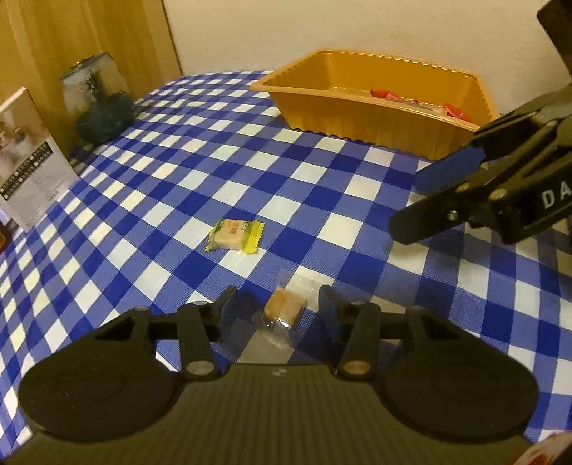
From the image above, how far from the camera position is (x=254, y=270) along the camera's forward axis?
192 mm

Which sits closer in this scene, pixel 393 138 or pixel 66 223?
pixel 393 138

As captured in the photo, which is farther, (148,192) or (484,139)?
(148,192)

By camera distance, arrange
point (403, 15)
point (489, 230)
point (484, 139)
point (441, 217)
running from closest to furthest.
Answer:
1. point (441, 217)
2. point (484, 139)
3. point (489, 230)
4. point (403, 15)

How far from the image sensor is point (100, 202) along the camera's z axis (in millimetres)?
282

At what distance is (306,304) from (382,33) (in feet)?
1.45

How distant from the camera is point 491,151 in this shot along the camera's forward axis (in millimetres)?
133

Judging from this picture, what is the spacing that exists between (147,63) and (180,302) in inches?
23.82

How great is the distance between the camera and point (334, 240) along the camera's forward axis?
19.9 centimetres

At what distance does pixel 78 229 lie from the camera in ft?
0.84

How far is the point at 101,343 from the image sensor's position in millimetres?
61

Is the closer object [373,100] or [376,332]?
[376,332]

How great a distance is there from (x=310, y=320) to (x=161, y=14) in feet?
2.40

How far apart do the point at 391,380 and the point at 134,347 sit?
2.71 inches

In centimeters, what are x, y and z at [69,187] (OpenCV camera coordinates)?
(-33.1, -6.1, 32.5)

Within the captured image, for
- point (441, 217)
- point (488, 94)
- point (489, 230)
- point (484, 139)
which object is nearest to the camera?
point (441, 217)

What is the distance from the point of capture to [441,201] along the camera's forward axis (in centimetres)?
10.7

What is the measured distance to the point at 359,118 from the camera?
24.6cm

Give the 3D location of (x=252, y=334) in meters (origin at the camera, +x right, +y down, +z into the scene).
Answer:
(-0.017, 0.069, 0.160)

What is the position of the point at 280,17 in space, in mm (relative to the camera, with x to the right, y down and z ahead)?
(5, -401, 397)

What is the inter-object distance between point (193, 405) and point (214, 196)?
0.730ft

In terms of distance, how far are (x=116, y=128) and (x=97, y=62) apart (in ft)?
0.44

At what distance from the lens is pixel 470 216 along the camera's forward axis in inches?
3.77
